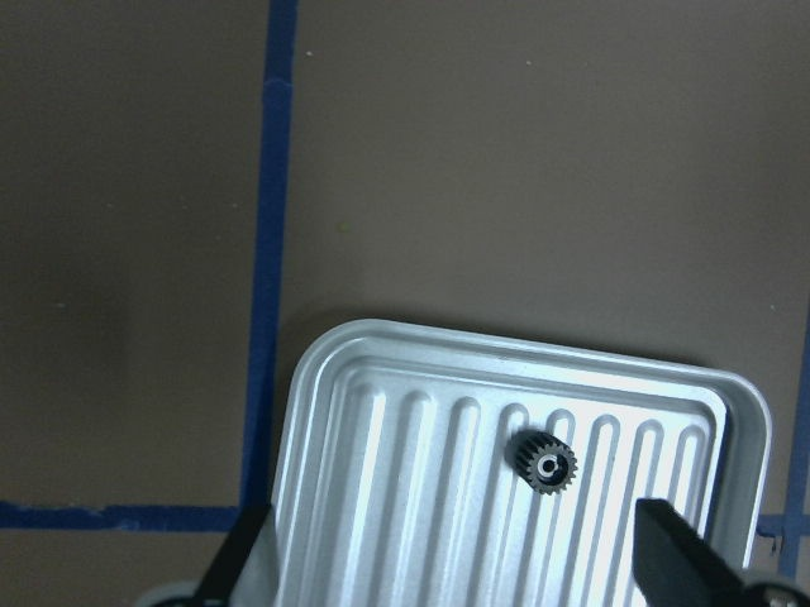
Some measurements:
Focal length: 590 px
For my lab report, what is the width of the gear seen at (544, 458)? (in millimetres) 23
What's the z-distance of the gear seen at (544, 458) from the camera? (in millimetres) 228
